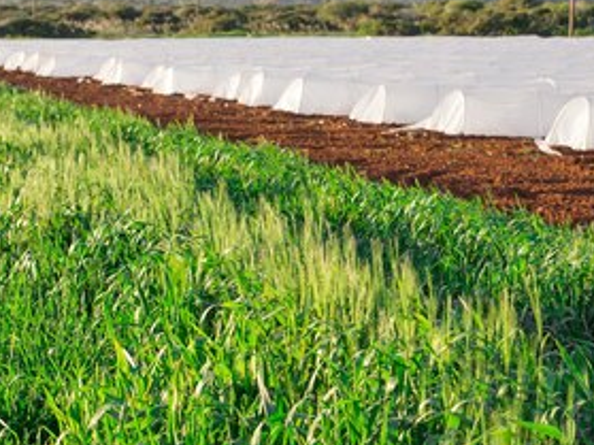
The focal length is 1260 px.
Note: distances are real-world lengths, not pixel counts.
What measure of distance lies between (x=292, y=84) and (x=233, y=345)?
731 inches

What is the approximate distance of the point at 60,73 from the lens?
36688mm

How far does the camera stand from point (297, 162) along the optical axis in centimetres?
1126

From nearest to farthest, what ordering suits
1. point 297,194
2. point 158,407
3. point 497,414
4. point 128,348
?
point 497,414, point 158,407, point 128,348, point 297,194

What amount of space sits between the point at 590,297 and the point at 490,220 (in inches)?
85.5

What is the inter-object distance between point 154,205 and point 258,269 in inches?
72.5

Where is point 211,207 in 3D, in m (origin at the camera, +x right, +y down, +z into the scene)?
(-0.46, -0.08, 6.85)

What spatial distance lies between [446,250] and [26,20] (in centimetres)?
7116

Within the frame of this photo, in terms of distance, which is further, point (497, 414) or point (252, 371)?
point (252, 371)

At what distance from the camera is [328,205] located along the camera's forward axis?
8601 millimetres

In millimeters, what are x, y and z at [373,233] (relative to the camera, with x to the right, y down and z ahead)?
(486, 67, 7960)

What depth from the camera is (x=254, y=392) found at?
14.6ft

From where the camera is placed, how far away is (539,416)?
370 cm

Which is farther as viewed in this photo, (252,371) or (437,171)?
(437,171)

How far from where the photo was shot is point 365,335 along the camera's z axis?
454 centimetres

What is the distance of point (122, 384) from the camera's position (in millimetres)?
4693

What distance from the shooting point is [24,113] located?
53.2ft

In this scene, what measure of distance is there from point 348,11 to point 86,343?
7578cm

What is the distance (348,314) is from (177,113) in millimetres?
18594

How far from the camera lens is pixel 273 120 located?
21.5 meters

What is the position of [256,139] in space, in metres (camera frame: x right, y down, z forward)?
(-0.57, -1.18, 18.11)

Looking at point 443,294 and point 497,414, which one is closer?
point 497,414

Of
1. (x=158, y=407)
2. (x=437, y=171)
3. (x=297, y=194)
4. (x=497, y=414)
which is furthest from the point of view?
(x=437, y=171)
